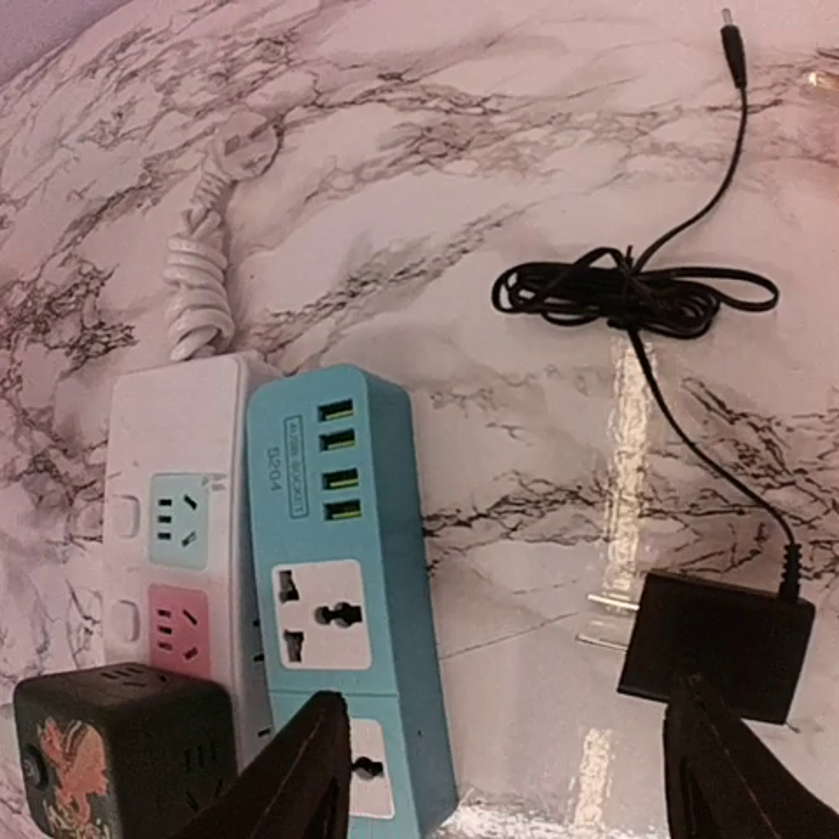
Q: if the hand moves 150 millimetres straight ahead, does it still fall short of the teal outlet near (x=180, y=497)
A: No
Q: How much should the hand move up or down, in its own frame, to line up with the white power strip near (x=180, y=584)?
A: 52 millimetres down
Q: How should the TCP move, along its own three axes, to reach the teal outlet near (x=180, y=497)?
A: 115 millimetres left, 26 millimetres down and 105 millimetres forward
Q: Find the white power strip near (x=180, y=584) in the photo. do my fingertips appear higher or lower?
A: Lower
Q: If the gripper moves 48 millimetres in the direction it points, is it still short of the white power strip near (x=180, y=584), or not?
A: Yes
